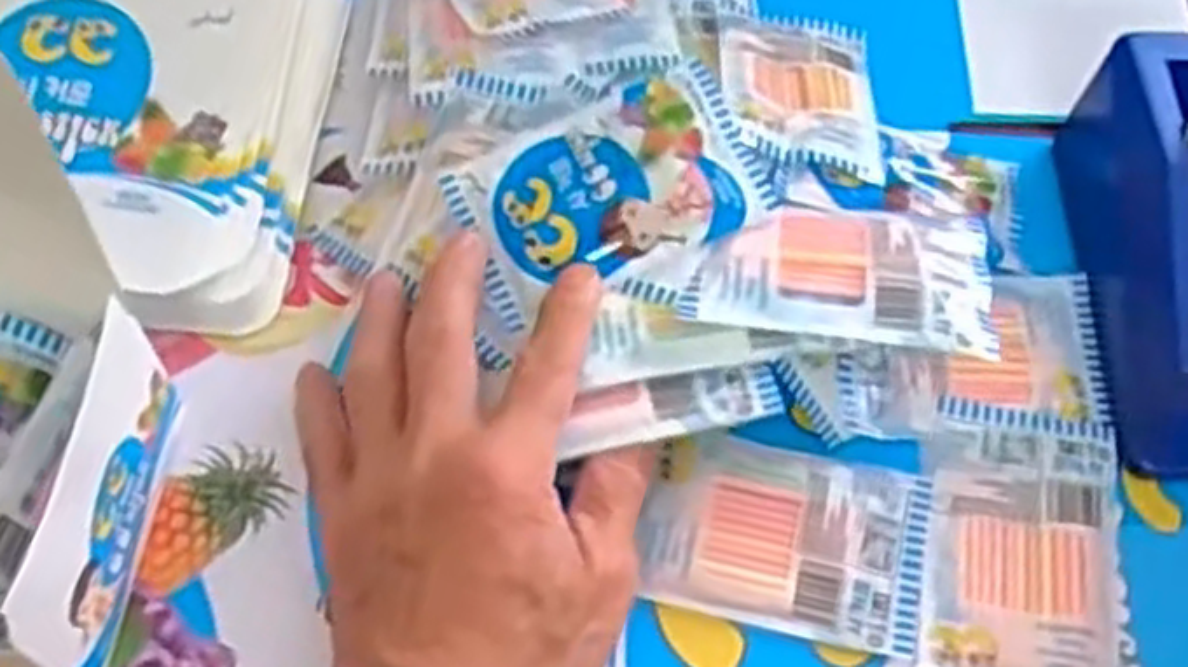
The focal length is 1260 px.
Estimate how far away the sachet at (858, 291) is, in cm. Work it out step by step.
Edge pixels: (678, 299), (998, 339)
Physical span ≈ 10.9 cm
Span in pixels = √((998 − 678)² + (339 − 299)²) = 322 px
Distance from the camera = focal length × physical span ÷ span in pixels = 1260 × 10.9 ÷ 322 = 42.7 cm
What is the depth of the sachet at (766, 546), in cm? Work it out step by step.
Edge pixels: (642, 507), (922, 571)
Physical span ≈ 9.7 cm
Span in pixels = √((922 − 642)² + (571 − 507)²) = 287 px
Distance from the camera = focal length × physical span ÷ span in pixels = 1260 × 9.7 ÷ 287 = 42.6 cm
